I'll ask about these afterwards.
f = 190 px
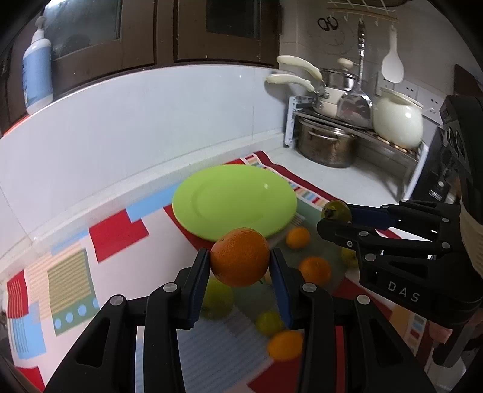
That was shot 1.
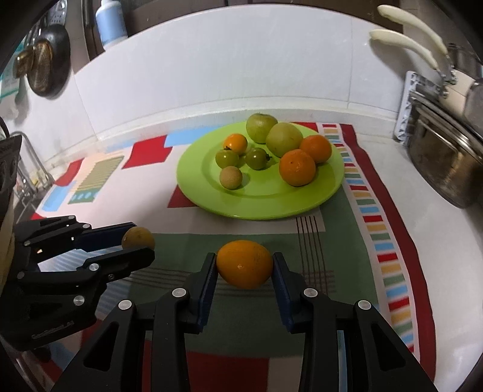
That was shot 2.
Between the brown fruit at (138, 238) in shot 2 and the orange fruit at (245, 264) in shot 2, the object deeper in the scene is the brown fruit.
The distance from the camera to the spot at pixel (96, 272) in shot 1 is 20.7 cm.
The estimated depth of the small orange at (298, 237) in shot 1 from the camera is 24.5 cm.
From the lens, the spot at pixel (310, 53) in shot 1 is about 41.8 cm away.
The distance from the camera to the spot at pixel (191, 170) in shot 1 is 38.0 cm.
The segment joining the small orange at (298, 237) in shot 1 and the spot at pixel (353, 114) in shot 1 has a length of 35.7 cm.
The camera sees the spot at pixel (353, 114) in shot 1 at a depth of 35.7 cm.
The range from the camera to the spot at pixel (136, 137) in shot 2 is 34.0 cm.
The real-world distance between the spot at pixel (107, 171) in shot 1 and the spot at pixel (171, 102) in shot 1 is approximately 17.0 cm.
